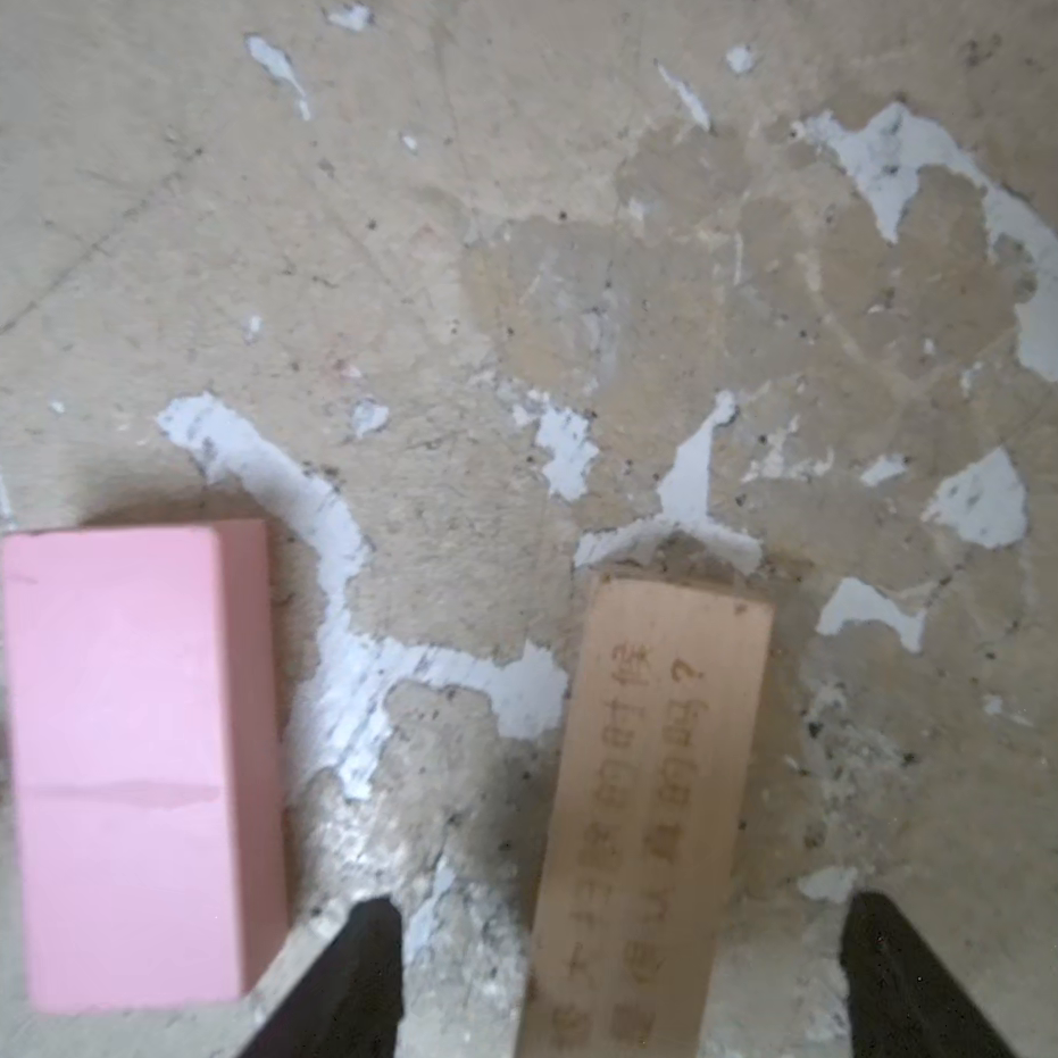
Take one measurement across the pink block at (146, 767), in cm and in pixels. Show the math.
Physical size: about 6.0 cm
Edge pixels: (131, 527), (162, 1007)
Size in the image = sqrt((162 - 131)^2 + (1007 - 527)^2) = 481 px
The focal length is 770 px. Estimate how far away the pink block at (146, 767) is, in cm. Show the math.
Distance from the camera = focal length * physical size / size in the image = 770 * 6.0 / 481 = 9.6 cm
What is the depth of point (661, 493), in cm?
11.5
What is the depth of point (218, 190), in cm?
11.3
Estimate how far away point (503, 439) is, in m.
0.12
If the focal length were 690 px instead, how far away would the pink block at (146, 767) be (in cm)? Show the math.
Distance from the camera = focal length * physical size / size in the image = 690 * 6.0 / 481 = 8.6 cm
